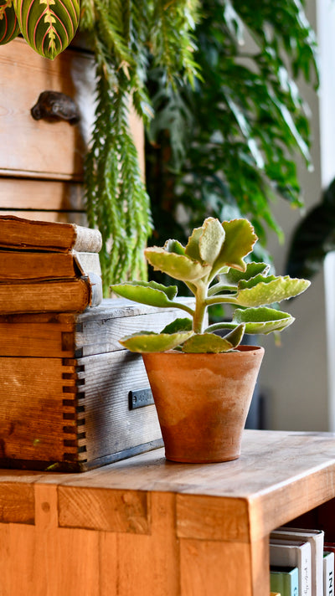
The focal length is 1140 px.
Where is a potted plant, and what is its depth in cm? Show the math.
Position in the image: (193, 346)
Opposite edges: (193, 462), (224, 221)
Apparent span = √((224 − 193)² + (462 − 221)²) = 243 px
True span ≈ 24.7 cm
Depth = focal length × true span ÷ apparent span = 1140 × 24.7 ÷ 243 = 115.9 cm
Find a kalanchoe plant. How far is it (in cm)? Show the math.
Position in the image: (210, 288)
Opposite edges: (121, 340), (306, 280)
Apparent span = √((306 − 121)² + (340 − 280)²) = 194 px
True span ≈ 19.5 cm
Depth = focal length × true span ÷ apparent span = 1140 × 19.5 ÷ 194 = 114.6 cm
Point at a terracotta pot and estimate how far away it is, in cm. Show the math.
Position in the image: (203, 401)
Opposite edges: (188, 461), (215, 354)
Apparent span = √((215 − 188)² + (461 − 354)²) = 110 px
True span ≈ 11.3 cm
Depth = focal length × true span ÷ apparent span = 1140 × 11.3 ÷ 110 = 117.1 cm
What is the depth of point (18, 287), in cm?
118.6
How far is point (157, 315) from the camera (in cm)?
132.1
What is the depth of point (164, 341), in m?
1.127
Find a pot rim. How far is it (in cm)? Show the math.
Position in the image: (210, 354)
Opposite edges: (141, 355), (264, 350)
Apparent span = √((264 − 141)² + (355 − 350)²) = 123 px
True span ≈ 13.1 cm
Depth = focal length × true span ÷ apparent span = 1140 × 13.1 ÷ 123 = 121.4 cm
